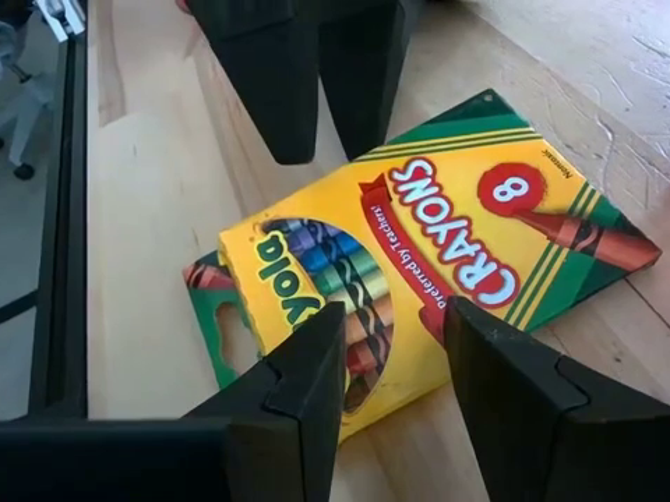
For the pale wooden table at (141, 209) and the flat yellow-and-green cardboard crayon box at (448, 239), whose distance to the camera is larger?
the pale wooden table

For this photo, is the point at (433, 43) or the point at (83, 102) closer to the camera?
the point at (433, 43)

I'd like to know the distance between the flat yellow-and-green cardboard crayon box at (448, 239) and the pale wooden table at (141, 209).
11 centimetres

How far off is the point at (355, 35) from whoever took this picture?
13 centimetres

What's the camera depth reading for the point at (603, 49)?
14 centimetres

